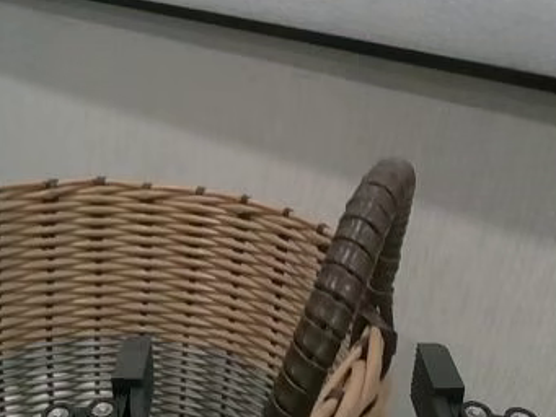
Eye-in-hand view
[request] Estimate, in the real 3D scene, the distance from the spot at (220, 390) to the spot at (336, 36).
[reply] 11.6 inches
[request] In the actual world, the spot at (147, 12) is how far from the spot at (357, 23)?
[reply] 8.6 inches
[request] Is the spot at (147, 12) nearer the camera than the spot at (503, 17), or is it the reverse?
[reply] the spot at (503, 17)
